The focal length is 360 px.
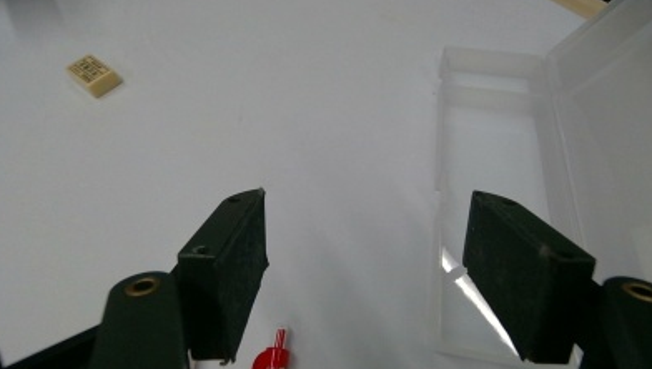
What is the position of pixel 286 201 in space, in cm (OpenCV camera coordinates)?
(-2.4, 1.1, 22.1)

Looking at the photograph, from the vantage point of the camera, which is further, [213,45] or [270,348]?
[213,45]

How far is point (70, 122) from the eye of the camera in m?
0.262

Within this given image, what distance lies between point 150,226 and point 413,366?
0.535 ft

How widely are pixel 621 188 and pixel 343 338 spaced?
166 mm

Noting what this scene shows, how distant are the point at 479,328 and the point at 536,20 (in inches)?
11.19

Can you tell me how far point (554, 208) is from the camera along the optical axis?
0.212 metres

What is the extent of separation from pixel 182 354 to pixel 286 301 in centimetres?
14.1

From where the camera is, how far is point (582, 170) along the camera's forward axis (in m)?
0.214

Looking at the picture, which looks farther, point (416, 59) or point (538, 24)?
point (538, 24)

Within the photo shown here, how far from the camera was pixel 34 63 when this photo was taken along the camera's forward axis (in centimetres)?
29.9

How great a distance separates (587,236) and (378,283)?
0.118 meters

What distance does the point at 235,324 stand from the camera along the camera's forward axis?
0.076 meters

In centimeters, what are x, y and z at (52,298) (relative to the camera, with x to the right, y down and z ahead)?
(-14.5, 6.0, 19.1)

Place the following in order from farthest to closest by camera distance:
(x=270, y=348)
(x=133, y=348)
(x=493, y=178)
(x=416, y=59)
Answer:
(x=416, y=59) → (x=493, y=178) → (x=270, y=348) → (x=133, y=348)

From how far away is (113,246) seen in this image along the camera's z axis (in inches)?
8.14

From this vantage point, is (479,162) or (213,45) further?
(213,45)

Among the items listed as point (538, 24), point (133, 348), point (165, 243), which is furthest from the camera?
point (538, 24)

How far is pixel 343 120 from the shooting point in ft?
0.846

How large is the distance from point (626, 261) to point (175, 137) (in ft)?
0.889

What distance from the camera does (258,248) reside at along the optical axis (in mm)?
93

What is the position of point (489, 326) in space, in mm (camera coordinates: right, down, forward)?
(82, 71, 178)

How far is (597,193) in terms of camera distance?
7.83 inches
